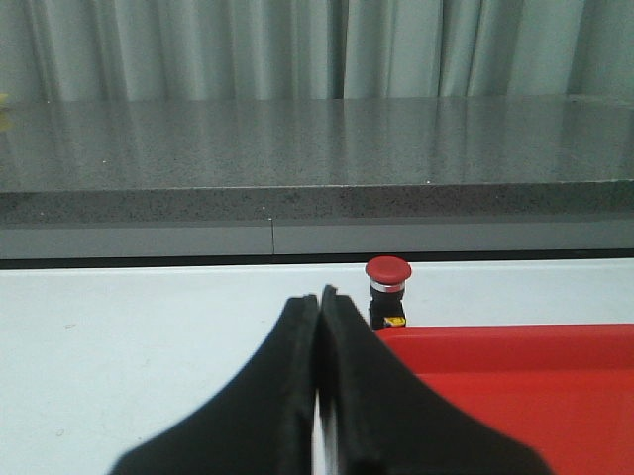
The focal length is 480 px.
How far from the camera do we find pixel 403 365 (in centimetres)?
8.5

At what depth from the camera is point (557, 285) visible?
0.519 meters

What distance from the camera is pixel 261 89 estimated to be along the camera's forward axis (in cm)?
112.7

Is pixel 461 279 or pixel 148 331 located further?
pixel 461 279

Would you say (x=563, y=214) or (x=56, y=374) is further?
(x=563, y=214)

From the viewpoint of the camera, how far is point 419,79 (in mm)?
1114

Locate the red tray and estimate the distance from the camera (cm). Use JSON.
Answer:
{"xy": [515, 340], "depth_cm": 38.9}

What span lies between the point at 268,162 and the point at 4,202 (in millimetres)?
301

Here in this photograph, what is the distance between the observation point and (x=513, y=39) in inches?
44.30

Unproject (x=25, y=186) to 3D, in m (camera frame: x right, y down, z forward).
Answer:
(-0.330, -0.033, 0.553)

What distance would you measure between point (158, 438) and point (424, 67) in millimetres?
1130

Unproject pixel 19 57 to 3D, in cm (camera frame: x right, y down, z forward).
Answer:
(-68.5, -36.2, 112.4)

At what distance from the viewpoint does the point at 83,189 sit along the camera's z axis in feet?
1.774

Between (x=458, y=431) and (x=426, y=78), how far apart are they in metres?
1.123

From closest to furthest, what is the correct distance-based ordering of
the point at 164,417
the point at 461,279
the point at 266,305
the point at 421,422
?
the point at 421,422, the point at 164,417, the point at 266,305, the point at 461,279

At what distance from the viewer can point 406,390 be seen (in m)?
0.076

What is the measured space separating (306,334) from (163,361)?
0.355 meters

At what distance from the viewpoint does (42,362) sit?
417 mm
